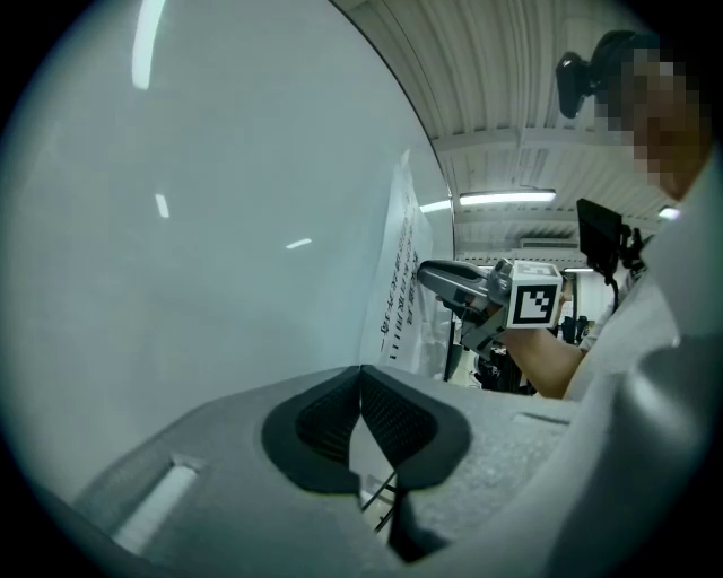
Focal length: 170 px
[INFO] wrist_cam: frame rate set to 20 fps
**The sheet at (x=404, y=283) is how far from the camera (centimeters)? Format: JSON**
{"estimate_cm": 21}

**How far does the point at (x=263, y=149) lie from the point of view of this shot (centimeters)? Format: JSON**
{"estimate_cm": 7}

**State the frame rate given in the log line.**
The log gives a frame rate of 20 fps.

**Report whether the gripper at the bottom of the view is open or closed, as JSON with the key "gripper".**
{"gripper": "closed"}

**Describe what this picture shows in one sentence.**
A fisheye view from a gripper shows a large glossy pale surface with a sheet of printed text against it, while a person on the right holds another gripper device near the sheet.

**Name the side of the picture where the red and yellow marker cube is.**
The marker on the cube is black and white, not red and yellow, and it is on the right side of the picture.

